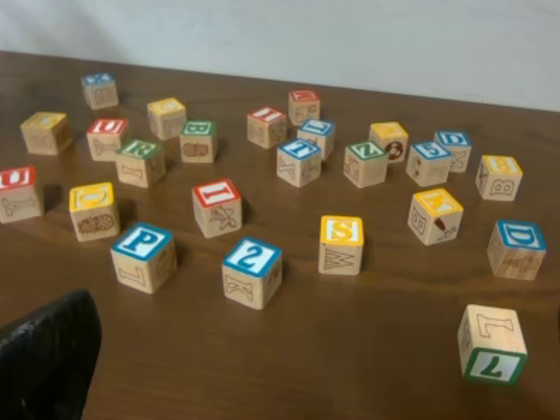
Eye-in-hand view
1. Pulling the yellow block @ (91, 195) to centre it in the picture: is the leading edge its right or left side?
right
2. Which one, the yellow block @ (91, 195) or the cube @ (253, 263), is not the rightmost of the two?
the yellow block
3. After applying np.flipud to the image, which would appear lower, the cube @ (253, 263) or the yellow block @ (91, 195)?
the yellow block
